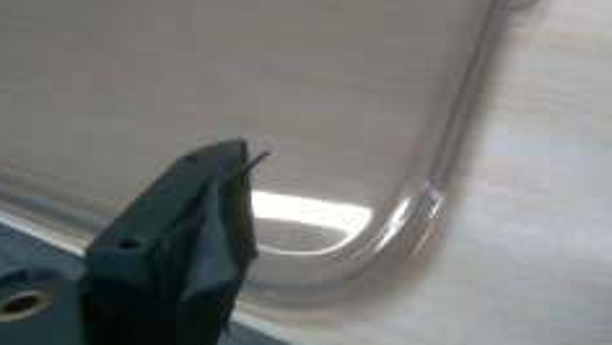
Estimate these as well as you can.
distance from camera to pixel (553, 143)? 0.140 m
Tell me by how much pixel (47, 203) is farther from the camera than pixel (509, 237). 0.071 m
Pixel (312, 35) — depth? 0.190 m
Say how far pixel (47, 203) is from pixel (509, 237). 0.153 m
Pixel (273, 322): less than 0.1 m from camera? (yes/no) No
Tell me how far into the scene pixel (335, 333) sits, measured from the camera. 0.143 m
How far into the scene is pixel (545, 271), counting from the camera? 0.128 m
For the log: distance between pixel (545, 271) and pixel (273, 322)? 0.070 m
